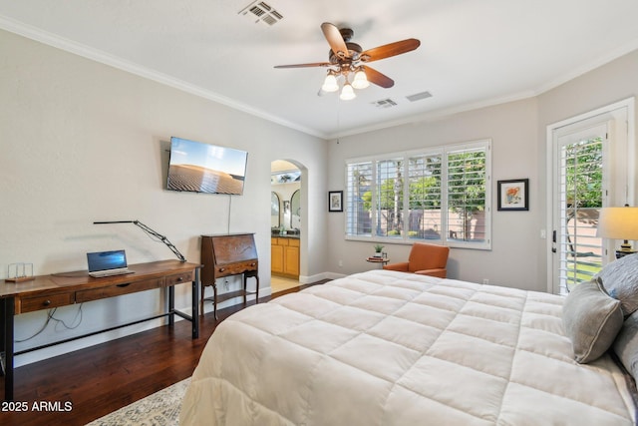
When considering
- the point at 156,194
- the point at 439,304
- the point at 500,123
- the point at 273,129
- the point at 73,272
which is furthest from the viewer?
the point at 273,129

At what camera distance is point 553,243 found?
3.45 metres

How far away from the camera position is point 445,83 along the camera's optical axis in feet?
11.5

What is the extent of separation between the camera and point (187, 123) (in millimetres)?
3619

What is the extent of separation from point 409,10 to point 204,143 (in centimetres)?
275

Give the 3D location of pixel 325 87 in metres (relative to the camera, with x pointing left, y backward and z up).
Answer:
(-0.06, -2.44, 1.07)

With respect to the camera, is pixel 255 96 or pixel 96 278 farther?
pixel 255 96

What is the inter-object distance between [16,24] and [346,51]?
2.76 metres

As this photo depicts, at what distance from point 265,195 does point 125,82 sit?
7.41ft

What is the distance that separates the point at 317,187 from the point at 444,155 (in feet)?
7.66

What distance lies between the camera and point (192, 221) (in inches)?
145

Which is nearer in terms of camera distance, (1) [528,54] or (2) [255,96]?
(1) [528,54]

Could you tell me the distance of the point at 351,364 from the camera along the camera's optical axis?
3.81ft

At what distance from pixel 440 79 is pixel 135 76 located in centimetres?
346

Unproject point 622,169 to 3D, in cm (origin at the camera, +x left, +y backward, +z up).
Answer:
(-283, -269, 41)

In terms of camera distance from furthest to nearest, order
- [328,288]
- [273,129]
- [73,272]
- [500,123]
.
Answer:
[273,129] → [500,123] → [73,272] → [328,288]

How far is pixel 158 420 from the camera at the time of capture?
184 cm

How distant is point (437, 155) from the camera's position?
4543 mm

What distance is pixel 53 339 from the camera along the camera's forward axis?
2.63 meters

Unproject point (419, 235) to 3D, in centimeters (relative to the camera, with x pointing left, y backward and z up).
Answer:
(-164, -471, -38)

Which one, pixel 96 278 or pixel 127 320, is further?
pixel 127 320

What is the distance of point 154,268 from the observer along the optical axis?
9.59ft

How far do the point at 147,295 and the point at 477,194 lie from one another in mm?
4504
